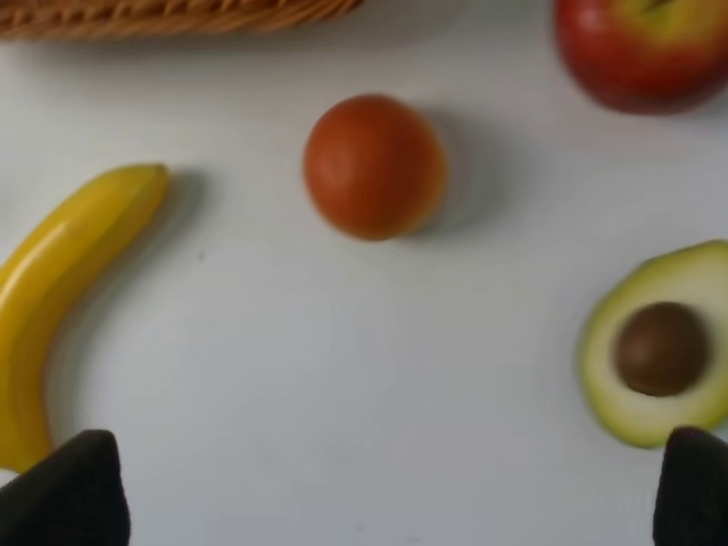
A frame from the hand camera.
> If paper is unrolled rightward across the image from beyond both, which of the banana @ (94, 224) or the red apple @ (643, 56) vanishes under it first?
The banana
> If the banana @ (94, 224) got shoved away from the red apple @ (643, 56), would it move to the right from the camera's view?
No
